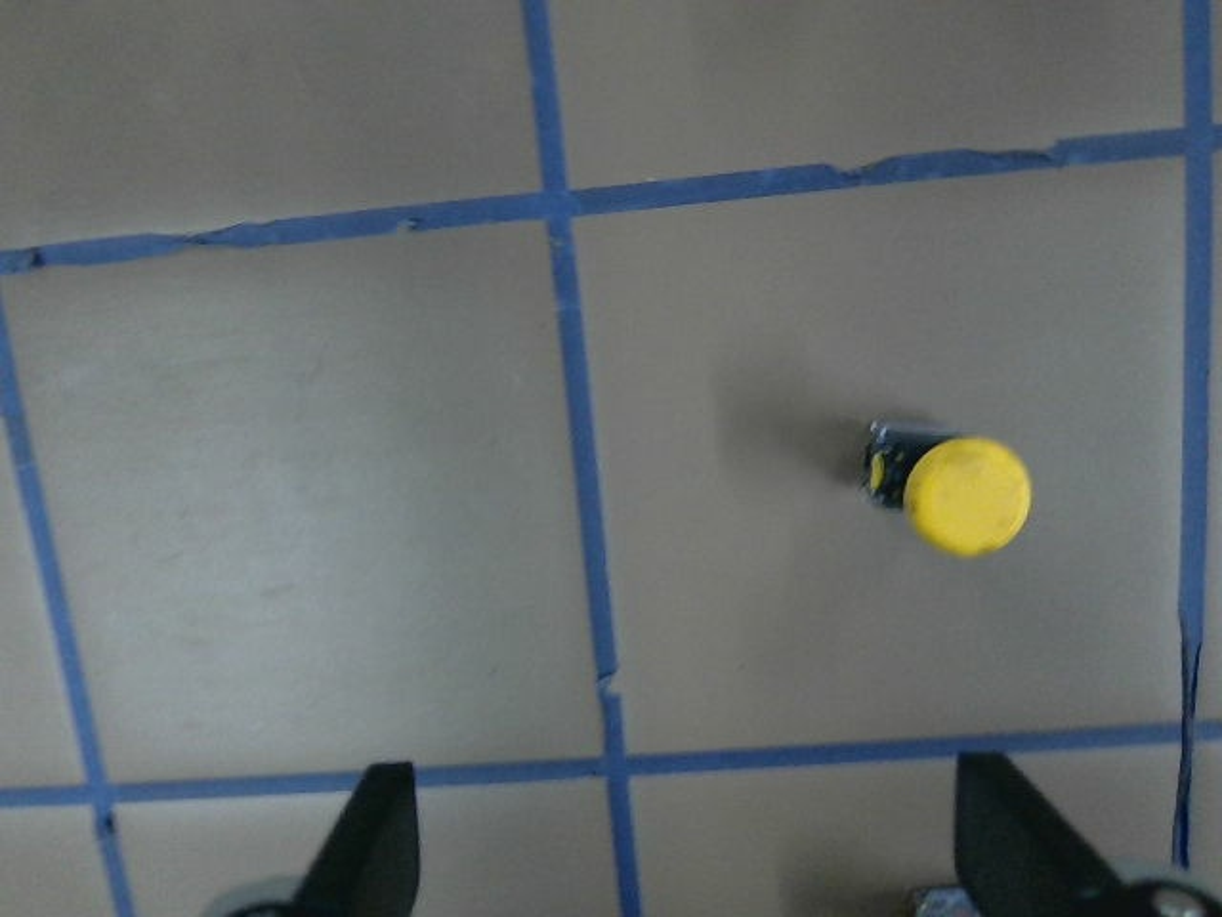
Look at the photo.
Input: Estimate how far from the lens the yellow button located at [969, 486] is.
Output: The depth is 27.9 centimeters.
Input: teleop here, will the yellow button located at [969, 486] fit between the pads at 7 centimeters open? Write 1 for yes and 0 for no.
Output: 1
